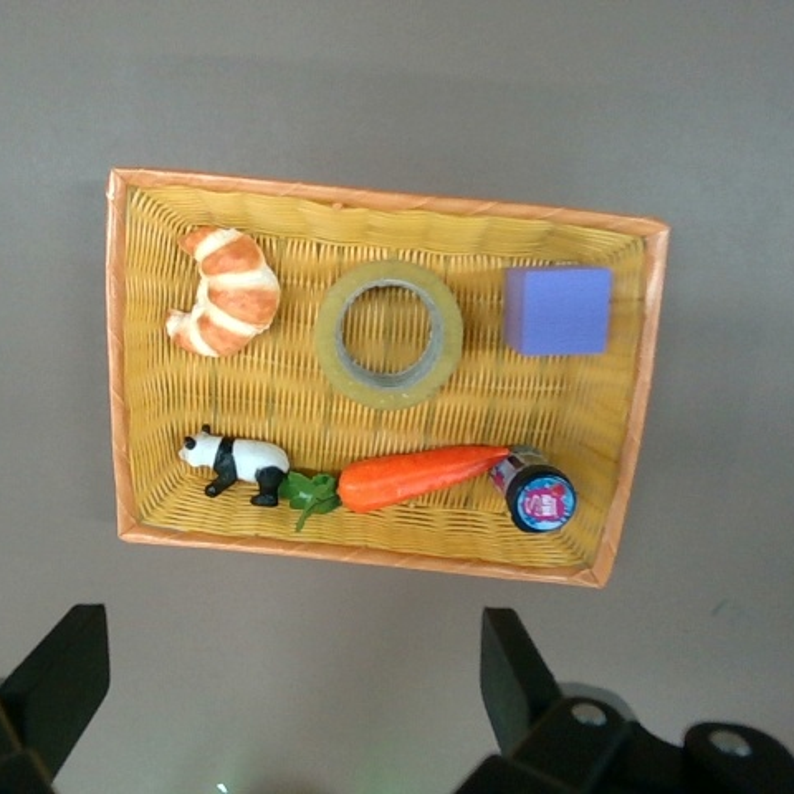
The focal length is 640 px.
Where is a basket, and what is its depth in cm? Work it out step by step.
Location: (578, 406)
Endpoints: (110, 351), (645, 404)
Span in pixels = √((645 − 110)² + (404 − 351)²) = 538 px
Real span ≈ 39.6 cm
Depth = focal length × real span ÷ span in pixels = 640 × 39.6 ÷ 538 = 47.1 cm
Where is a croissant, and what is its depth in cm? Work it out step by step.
Location: (239, 293)
Endpoints: (215, 355), (236, 230)
Span in pixels = √((236 − 215)² + (355 − 230)²) = 127 px
Real span ≈ 9.6 cm
Depth = focal length × real span ÷ span in pixels = 640 × 9.6 ÷ 127 = 48.4 cm
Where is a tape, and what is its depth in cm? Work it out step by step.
Location: (379, 389)
Endpoints: (388, 260), (388, 409)
Span in pixels = 409 − 260 = 149 px
Real span ≈ 11.1 cm
Depth = focal length × real span ÷ span in pixels = 640 × 11.1 ÷ 149 = 47.7 cm
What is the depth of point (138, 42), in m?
0.481
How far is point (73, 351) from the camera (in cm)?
54.1
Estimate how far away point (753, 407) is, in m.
0.538
